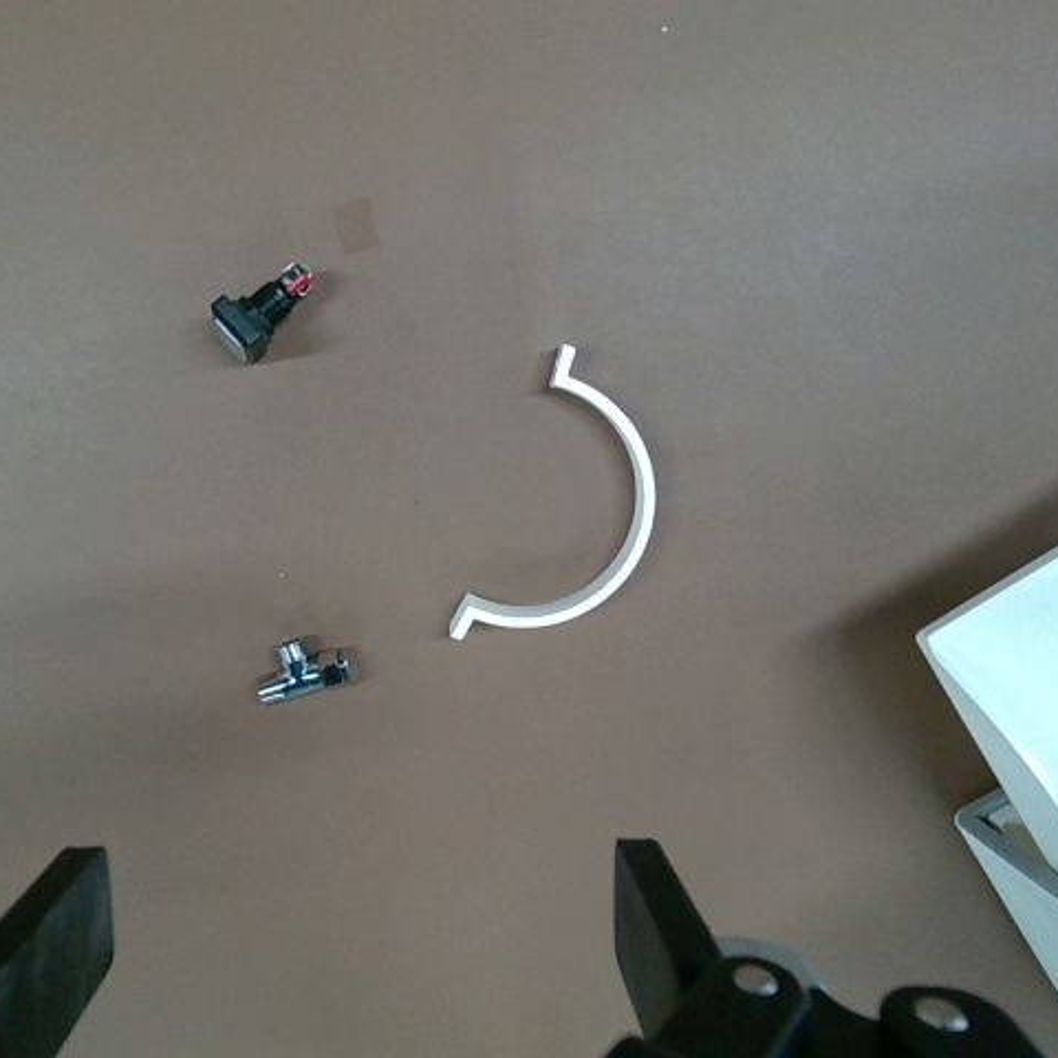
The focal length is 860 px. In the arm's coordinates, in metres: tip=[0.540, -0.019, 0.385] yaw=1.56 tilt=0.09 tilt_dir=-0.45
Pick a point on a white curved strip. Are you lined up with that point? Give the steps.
White curved strip: at (474, 607)
Where the gripper would land: (427, 535)
Gap right in the picture ≈ 0.029 m
Gap up in the picture ≈ -0.044 m
Picture right, in the arm's axes = (cos(yaw), sin(yaw)) = (cos(1.56), sin(1.56)) = (0.011, 1.000)
Picture up, in the arm's axes = (-sin(yaw), cos(yaw)) = (-1.000, 0.011)
Move = gap right × picture right + gap up × picture up = 0.029 × (0.011, 1.000) + (-0.044) × (-1.000, 0.011) = (0.044, 0.029) m
Goal = tip + move = (0.540, -0.019) + (0.044, 0.029) = (0.584, 0.010) m
Length of the move = √(0.044² + 0.029²) = 0.053 m
Lined up (within 0.02 m)? 0.053 ≥ 0.02, so no
